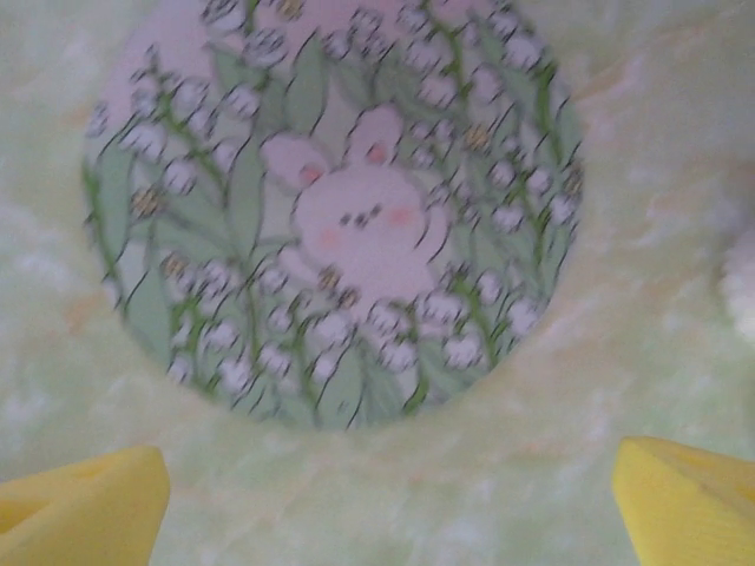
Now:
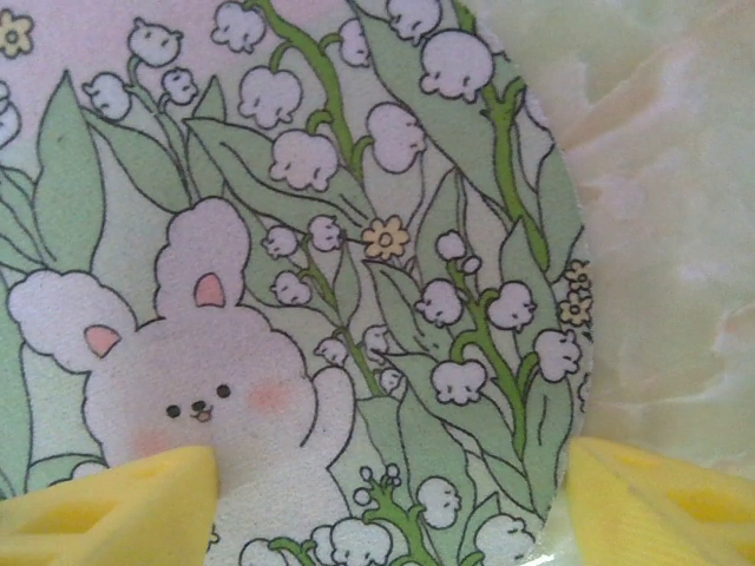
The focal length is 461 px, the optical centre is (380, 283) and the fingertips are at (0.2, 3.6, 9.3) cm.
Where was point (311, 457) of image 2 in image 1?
[419, 255]
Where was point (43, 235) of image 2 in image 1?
[287, 114]
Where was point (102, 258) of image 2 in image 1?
[319, 130]
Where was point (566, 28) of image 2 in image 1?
[579, 39]
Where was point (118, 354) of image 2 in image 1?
[318, 184]
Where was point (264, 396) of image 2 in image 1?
[398, 217]
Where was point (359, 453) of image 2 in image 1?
[447, 254]
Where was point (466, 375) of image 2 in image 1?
[511, 215]
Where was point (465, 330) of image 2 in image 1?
[513, 190]
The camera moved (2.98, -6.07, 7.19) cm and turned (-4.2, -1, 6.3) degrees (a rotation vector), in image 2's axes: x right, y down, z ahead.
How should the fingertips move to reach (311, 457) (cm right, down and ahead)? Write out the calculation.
Same point in image 1: (419, 255)
Lens distortion: small
Without the rotation = (419, 255) rotated by (4.2, 1, -6.3) degrees = (422, 216)
Disparity in y = 216 − 457 = -241 px
Pixels from centre = 216 − 283 = -67 px
Depth = (focal length × move down − pixels from centre × move ahead) / disparity = (461 × (-6.07) − (-67) × 7.19) / (-241) = (-2798.27 − (-481.73)) / (-241) = -2316.54 / (-241) = 9.6 cm
Right of the camera = (x − centre x) × depth / focal length = (311 − 380) × 9.6 / 461 = -1.4 cm
Down from the camera = (y − centre y) × depth / focal length = (457 − 283) × 9.6 / 461 = 3.6 cm
From the fingertips = (right, down, depth) − fingertips = (-1.4, 3.6, 9.6) − (0.2, 3.6, 9.3) = (-1.6, 0.0, 0.3) cm
Would closing now pinch that exact spot? yes
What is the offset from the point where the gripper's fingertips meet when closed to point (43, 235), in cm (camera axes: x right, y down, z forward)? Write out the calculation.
Same point in image 1: (287, 114)
Lens distortion: small
Without the rotation = (287, 114) rotated by (4.2, 1, -6.3) degrees = (272, 87)
Disparity in x = 272 − 43 = 229 px
Pixels from centre = 272 − 380 = -108 px
Depth = (focal length × move right − pixels from centre × move ahead) / disparity = (461 × 2.98 − (-108) × 7.19) / 229 = (1373.78 − (-776.52)) / 229 = 2150.3 / 229 = 9.4 cm
Right of the camera = (x − centre x) × depth / focal length = (43 − 380) × 9.4 / 461 = -6.9 cm
Down from the camera = (y − centre y) × depth / focal length = (235 − 283) × 9.4 / 461 = -1.0 cm
From the fingertips = (right, down, depth) − fingertips = (-6.9, -1.0, 9.4) − (0.2, 3.6, 9.3) = (-7.1, -4.6, 0.1) cm
Would closing now pinch that exact spot? no
